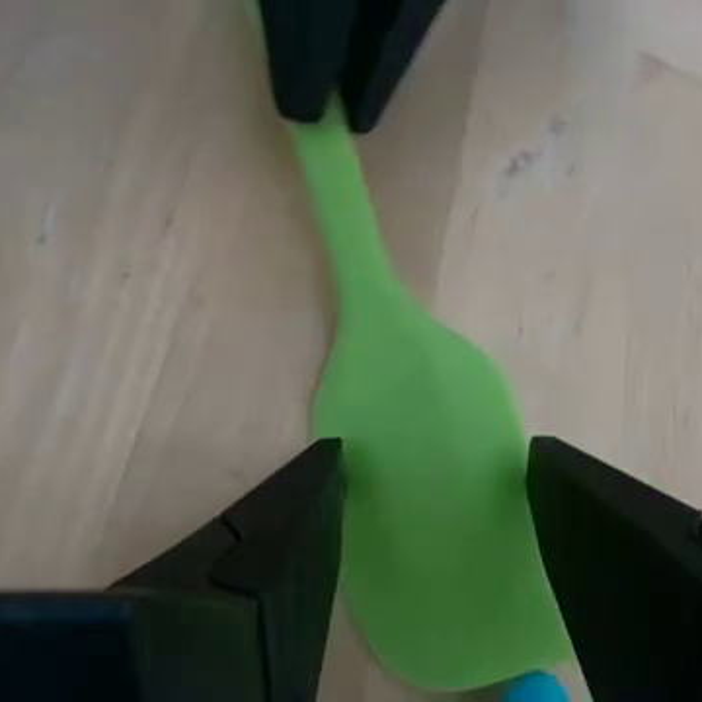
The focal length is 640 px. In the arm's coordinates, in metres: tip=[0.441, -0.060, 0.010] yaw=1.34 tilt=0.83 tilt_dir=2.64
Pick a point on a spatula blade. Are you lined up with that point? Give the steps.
Spatula blade: at (416, 468)
Where the gripper would land if lowered straight down: (419, 474)
Offset right in the picture ≈ -0.001 m
Offset up in the picture ≈ 0.001 m
Picture right, in the arm's axes = (cos(yaw), sin(yaw)) = (cos(1.34), sin(1.34)) = (0.229, 0.973)
Picture up, in the arm's axes = (-sin(yaw), cos(yaw)) = (-0.973, 0.229)
Move = offset right * picture right + offset up * picture up = -0.001 * (0.229, 0.973) + 0.001 * (-0.973, 0.229) = (-0.001, -0.001) m
Goal = tip + move = (0.441, -0.060) + (-0.001, -0.001) = (0.440, -0.061) m
Length of the move = sqrt((-0.001)^2 + (-0.001)^2) = 0.001 m
Lined up (within 0.02 m)? 0.001 < 0.02, so yes
